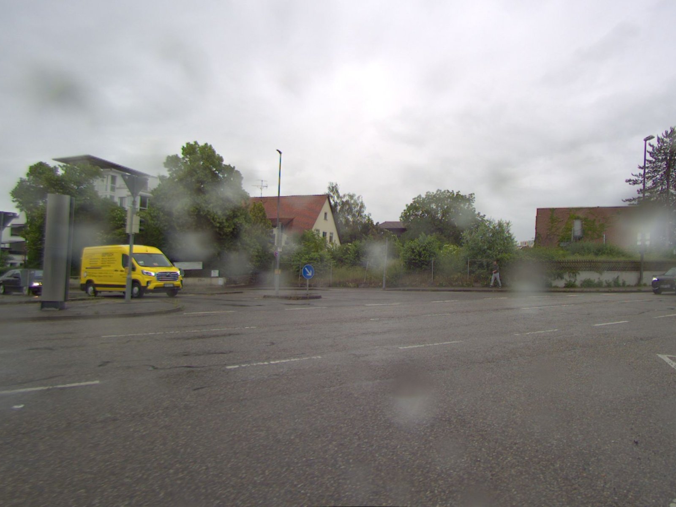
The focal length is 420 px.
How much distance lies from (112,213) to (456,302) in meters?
35.1

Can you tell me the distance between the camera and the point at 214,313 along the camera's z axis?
10.8 meters

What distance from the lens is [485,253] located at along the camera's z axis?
90.2 feet

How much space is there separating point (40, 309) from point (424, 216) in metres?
65.5

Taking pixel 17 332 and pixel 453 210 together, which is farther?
pixel 453 210

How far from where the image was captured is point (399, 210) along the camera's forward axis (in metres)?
73.8

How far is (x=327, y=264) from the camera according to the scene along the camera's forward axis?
32.2m

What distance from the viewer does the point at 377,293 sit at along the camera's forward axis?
17533mm

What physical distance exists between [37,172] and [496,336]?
45.8 m

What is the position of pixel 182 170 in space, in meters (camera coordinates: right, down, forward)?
(-11.87, -6.09, 32.79)

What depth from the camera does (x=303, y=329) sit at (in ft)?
59.2

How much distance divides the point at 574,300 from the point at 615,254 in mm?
17341

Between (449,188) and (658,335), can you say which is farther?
(449,188)

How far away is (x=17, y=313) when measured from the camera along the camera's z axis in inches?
400

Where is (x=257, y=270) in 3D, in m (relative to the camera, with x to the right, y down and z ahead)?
(-7.19, 1.48, 38.05)

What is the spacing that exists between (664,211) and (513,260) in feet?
132

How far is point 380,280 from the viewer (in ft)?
89.7

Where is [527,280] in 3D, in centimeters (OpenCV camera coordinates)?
(1244, 173, 2652)

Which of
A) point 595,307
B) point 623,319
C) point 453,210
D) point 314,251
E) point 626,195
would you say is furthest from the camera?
point 453,210

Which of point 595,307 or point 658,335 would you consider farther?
point 595,307

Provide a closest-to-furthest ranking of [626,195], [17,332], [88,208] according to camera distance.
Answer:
[17,332]
[88,208]
[626,195]

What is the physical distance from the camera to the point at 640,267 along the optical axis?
2839cm

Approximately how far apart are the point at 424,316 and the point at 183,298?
8.46 metres
